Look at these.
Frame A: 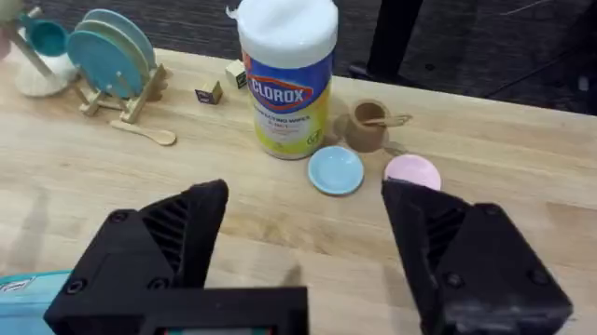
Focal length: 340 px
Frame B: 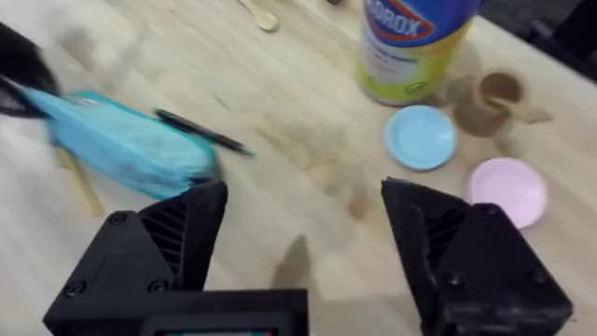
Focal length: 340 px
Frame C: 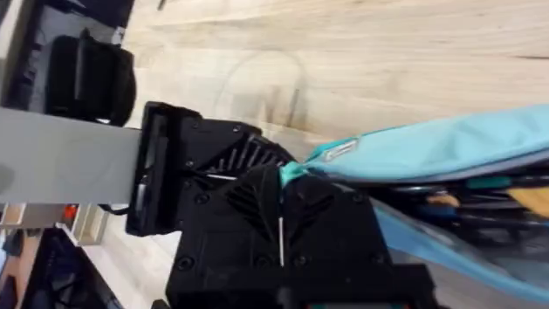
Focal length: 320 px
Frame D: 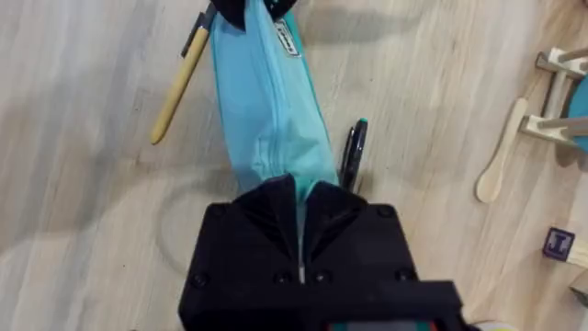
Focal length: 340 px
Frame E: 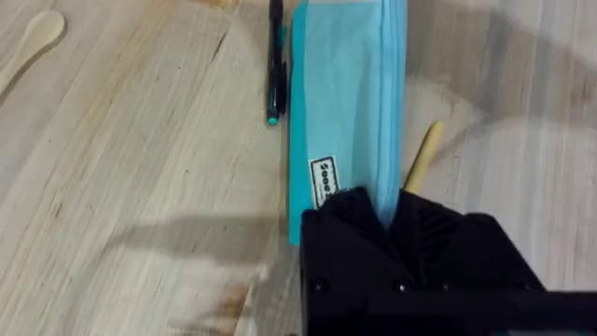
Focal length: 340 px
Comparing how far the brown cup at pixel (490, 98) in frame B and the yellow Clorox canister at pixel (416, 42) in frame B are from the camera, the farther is the brown cup.
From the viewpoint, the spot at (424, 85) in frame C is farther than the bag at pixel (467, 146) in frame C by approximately 8 centimeters.
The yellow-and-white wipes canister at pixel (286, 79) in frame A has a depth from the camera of 36 centimeters.
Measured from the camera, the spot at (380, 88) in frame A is 59 centimeters away.
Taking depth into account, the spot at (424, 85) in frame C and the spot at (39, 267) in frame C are 131 centimeters apart.
